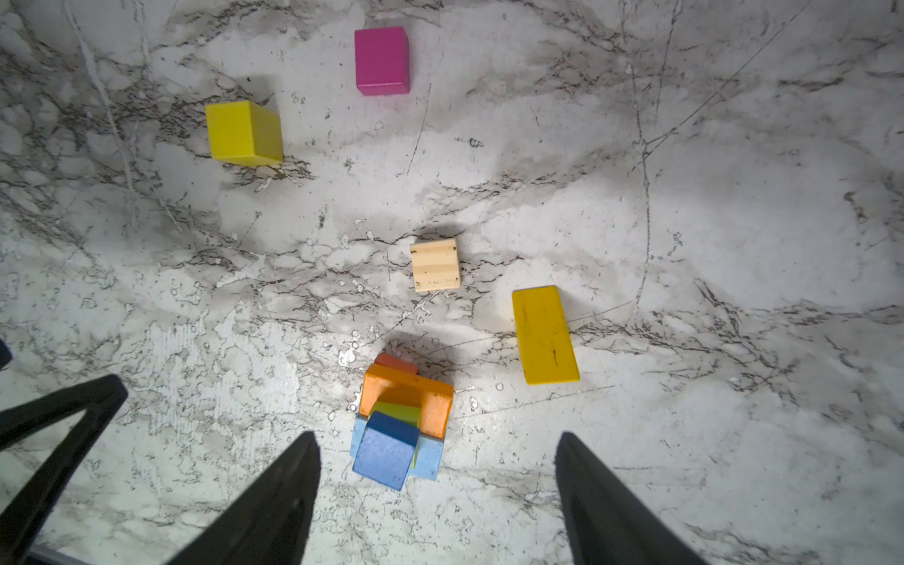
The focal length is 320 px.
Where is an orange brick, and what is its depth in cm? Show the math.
Position in the image: (391, 385)
Endpoints: (363, 387), (449, 413)
Size in pixels = √((449 − 363)² + (413 − 387)²) = 90 px
Physical size ≈ 5.7 cm
Depth = focal length × physical size / size in pixels = 320 × 5.7 / 90 = 20.3 cm
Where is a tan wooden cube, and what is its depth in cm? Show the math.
Position in the image: (434, 257)
Endpoints: (433, 241), (438, 289)
Size in pixels = √((438 − 433)² + (289 − 241)²) = 48 px
Physical size ≈ 2.9 cm
Depth = focal length × physical size / size in pixels = 320 × 2.9 / 48 = 19.3 cm
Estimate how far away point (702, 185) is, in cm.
18.5
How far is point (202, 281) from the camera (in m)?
0.242
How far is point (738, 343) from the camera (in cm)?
19.5
